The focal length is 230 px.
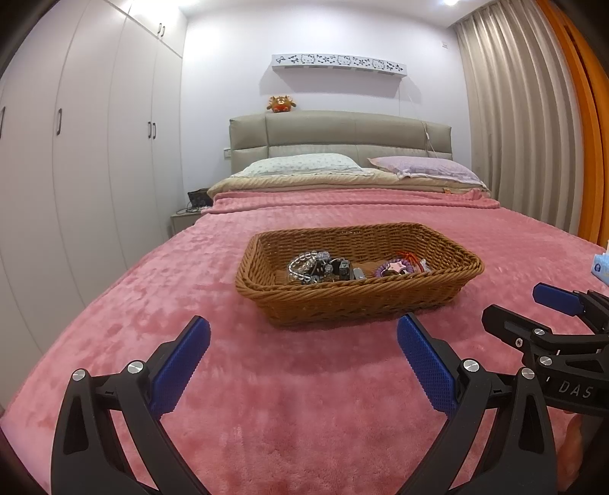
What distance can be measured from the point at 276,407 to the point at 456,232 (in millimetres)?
614

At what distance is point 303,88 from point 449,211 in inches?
61.10

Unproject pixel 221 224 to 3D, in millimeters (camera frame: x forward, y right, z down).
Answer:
(722, -268, -89)

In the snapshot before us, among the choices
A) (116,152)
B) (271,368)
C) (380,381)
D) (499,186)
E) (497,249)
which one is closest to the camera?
(380,381)

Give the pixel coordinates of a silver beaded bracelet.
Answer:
(305, 263)

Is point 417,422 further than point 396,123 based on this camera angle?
No

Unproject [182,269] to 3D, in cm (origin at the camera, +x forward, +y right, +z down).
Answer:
(39.1, -22.4, 3.1)

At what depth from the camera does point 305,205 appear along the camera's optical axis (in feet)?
3.017

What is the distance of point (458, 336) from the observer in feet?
0.648

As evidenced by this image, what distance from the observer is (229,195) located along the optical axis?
109.6 cm

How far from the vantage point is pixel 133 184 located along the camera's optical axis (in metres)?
1.115

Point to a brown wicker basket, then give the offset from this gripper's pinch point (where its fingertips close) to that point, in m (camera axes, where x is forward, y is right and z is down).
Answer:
[358, 301], offset (0.094, 0.054, 0.014)

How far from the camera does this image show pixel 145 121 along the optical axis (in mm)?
1130

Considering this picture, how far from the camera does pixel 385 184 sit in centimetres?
116.1

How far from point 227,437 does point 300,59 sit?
7.112ft

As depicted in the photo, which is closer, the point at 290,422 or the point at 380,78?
the point at 290,422

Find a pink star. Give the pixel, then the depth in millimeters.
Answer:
[392,267], 283 millimeters

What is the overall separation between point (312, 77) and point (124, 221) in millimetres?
1789

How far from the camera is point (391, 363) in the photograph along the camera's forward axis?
0.599 ft

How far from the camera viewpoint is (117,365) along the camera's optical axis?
16.2cm

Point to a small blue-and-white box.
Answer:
(601, 267)
